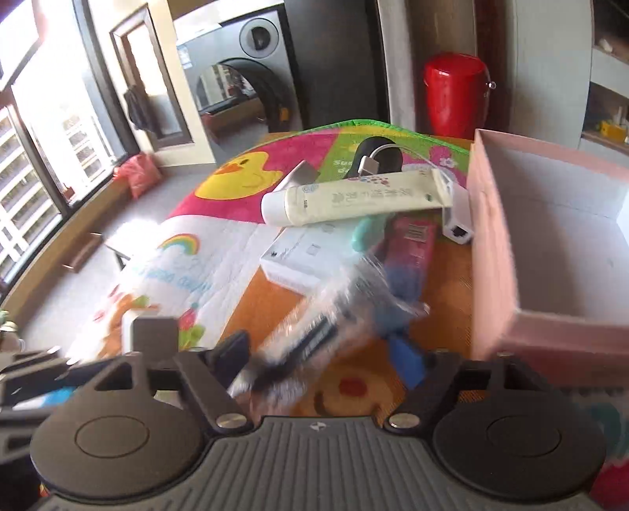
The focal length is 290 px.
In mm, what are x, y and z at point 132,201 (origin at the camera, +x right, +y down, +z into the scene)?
(-1279, -457, 1691)

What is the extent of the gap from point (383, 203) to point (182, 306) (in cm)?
17.3

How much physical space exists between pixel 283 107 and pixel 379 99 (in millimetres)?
419

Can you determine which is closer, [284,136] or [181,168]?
[284,136]

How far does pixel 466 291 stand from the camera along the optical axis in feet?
0.614

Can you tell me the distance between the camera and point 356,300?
0.492ft

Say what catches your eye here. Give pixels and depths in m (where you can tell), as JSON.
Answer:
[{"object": "clear plastic bag", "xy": [315, 334]}, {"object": "cream tube", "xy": [354, 201], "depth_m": 0.192}]

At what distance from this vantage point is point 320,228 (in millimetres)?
213

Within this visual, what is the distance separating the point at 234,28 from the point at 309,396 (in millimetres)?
1348

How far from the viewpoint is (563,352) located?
0.101 meters

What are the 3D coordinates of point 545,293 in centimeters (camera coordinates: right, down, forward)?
(16.7, 1.9, 16.7)

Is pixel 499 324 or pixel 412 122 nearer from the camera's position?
pixel 499 324

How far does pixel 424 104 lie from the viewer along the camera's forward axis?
3.233 feet

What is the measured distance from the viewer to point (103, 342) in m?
0.201

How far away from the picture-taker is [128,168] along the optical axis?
5.335ft

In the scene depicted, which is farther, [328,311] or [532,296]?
[532,296]

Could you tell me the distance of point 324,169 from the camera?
327 mm

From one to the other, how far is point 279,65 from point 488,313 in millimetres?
1231
